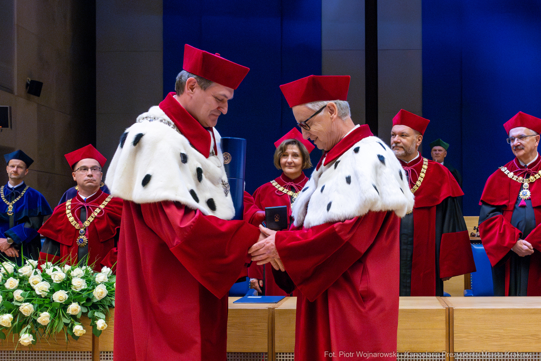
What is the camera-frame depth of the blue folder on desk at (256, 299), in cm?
509.0
